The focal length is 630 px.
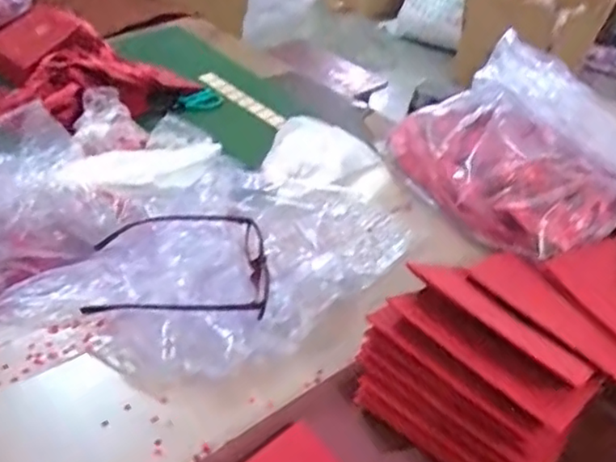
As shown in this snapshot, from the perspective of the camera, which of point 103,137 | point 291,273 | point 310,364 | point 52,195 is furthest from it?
point 103,137

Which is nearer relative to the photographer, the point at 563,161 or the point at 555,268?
the point at 555,268

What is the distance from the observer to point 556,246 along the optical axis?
0.608 meters

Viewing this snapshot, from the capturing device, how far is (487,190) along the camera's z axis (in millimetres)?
642

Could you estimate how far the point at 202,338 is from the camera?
0.485 m

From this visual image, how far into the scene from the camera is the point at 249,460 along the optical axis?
42.9cm

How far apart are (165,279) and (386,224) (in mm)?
252

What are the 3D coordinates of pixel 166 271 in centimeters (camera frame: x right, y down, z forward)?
(-11.5, 3.3, 51.3)

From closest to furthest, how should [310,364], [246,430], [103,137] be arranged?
[246,430]
[310,364]
[103,137]

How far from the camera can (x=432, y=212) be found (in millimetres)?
674

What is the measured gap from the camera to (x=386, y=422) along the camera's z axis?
0.470 metres

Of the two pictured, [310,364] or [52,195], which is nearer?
[310,364]

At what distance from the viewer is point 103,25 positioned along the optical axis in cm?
213.3

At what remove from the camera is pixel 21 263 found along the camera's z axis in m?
0.617

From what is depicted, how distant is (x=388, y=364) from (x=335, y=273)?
111 mm

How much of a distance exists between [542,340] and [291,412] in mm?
197

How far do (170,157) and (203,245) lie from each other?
502 mm

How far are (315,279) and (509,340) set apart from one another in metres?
0.173

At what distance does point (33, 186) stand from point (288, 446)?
385 mm

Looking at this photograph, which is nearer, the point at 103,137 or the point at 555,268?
the point at 555,268

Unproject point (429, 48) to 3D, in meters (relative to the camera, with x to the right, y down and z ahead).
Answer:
(0.520, -0.782, 2.698)

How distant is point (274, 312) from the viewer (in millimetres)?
534

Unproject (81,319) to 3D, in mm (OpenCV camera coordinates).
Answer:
(-185, 72, 515)
